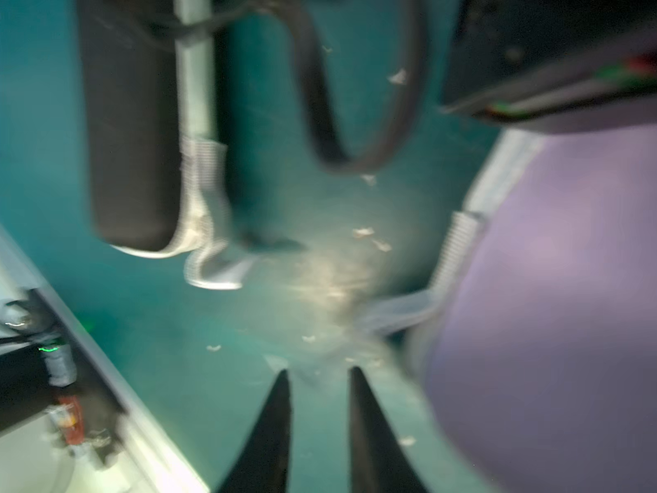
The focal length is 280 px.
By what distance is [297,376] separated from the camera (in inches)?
5.75

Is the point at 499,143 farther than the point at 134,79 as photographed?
No

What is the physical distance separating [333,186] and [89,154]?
13.3 centimetres

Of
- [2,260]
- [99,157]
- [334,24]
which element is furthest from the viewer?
[2,260]

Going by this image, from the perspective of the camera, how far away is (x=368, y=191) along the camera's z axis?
0.119 meters

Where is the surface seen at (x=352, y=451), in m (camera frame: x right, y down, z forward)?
(0.007, 0.055, 0.082)

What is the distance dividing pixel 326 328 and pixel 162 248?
3.65 inches

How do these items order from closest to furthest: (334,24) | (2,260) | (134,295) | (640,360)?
(640,360), (334,24), (134,295), (2,260)

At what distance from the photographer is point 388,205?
11.6 centimetres

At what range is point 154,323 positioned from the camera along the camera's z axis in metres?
0.197

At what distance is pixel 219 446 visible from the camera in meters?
0.180

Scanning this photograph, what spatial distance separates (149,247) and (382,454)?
136 millimetres

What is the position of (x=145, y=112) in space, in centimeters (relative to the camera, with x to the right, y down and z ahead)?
(-8.2, -5.6, 11.8)

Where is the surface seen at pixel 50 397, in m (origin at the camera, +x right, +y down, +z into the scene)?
(-0.253, 0.128, 0.239)

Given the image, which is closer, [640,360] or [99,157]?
[640,360]

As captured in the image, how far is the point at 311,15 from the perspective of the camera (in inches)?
4.65

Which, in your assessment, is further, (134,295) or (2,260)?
(2,260)

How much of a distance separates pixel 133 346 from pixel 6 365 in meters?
0.117

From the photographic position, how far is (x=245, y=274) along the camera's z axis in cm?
15.3

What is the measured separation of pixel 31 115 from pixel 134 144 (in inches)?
10.17

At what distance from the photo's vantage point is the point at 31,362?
0.762 feet

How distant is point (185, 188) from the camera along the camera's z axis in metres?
0.129

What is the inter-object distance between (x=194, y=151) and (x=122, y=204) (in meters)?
0.050
